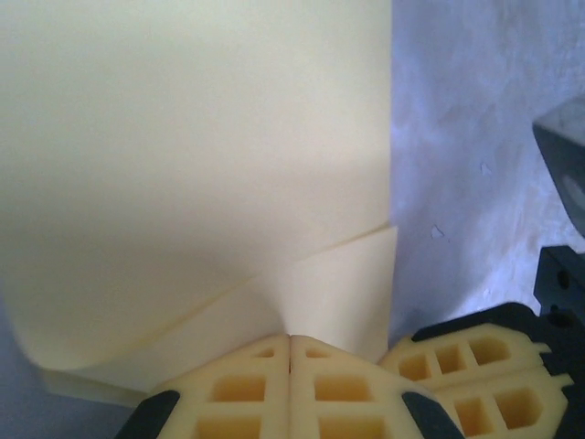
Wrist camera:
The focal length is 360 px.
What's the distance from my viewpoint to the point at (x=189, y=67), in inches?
It's 2.7 in away.
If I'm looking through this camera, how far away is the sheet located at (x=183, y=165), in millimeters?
69 mm, roughly.
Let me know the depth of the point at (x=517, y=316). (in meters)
About 0.113 m from the camera.
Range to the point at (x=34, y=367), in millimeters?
Approximately 57 mm.
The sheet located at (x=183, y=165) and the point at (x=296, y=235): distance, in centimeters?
It's about 3.5 cm.
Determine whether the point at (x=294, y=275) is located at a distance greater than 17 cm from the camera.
No
